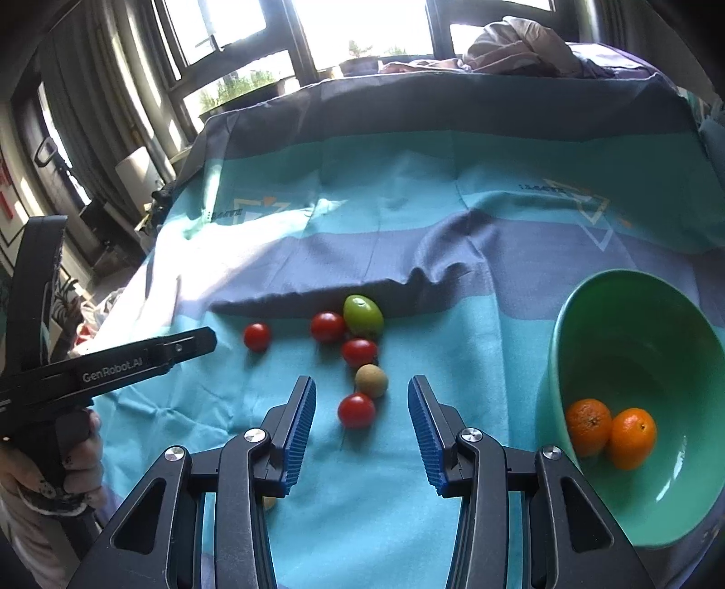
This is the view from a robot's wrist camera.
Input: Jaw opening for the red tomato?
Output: 28 mm.
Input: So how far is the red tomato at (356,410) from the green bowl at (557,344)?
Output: 142 mm.
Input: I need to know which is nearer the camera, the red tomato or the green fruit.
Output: The red tomato.
